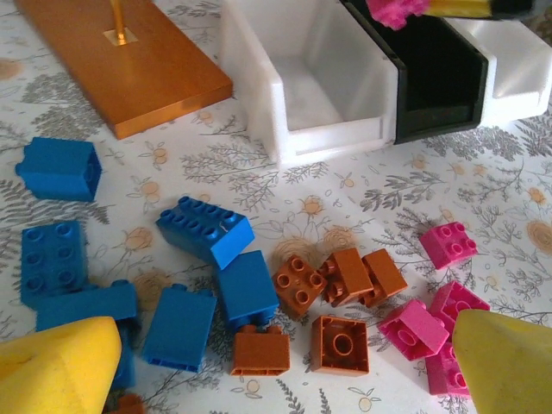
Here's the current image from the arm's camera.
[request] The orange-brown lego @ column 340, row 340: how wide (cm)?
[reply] It's about 3.5 centimeters across.
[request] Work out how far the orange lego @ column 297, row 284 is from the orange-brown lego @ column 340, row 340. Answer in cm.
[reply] Estimated: 4.4 centimeters.
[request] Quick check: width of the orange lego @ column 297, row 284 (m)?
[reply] That'd be about 0.030 meters.
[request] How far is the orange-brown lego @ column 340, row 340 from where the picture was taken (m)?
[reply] That's 0.215 meters.
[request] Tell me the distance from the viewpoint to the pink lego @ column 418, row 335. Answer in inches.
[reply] It's about 8.4 inches away.
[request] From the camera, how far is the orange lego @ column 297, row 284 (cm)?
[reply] I'd say 22.7 centimeters.
